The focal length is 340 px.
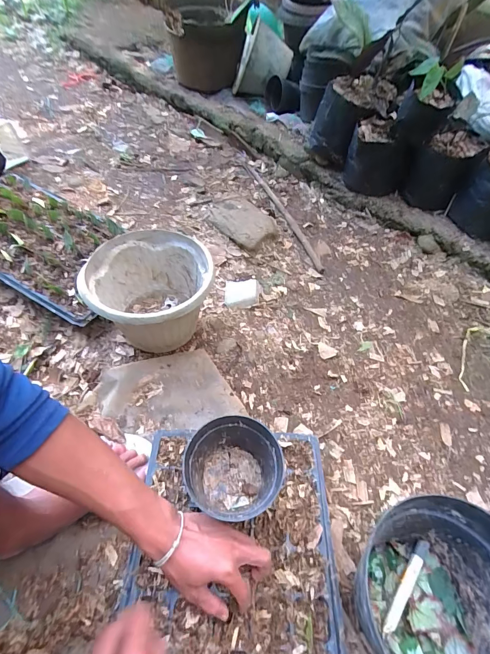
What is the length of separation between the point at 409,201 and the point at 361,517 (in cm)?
83.3

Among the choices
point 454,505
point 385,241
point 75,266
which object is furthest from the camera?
point 385,241

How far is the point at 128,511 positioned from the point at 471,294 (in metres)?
0.911

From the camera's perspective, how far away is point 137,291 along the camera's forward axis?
742 millimetres

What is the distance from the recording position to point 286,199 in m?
1.069

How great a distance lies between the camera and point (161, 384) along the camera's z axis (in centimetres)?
64.6

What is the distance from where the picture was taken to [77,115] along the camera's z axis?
54.71 inches

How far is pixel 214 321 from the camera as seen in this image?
752 millimetres

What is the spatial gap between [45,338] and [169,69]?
137.6 centimetres

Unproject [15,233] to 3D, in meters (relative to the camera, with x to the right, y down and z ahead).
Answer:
(-0.546, -0.221, 0.796)

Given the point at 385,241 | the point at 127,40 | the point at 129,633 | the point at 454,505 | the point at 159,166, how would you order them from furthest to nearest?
1. the point at 127,40
2. the point at 159,166
3. the point at 385,241
4. the point at 454,505
5. the point at 129,633

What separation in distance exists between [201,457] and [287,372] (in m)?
0.269

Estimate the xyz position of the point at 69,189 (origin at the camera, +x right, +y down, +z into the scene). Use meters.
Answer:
(-0.541, -0.423, 1.031)

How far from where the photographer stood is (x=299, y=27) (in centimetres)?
136.9

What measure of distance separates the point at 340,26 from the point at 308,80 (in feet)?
0.519

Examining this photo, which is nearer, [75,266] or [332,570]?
[332,570]

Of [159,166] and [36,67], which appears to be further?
[36,67]

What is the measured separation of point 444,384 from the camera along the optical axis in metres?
0.723

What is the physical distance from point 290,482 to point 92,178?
107.7cm

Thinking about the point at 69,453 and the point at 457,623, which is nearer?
the point at 69,453

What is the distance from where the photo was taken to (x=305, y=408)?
652 mm

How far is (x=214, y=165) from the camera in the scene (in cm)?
116.8

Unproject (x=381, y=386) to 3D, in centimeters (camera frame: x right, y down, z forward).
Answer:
(28.9, 12.7, 71.1)
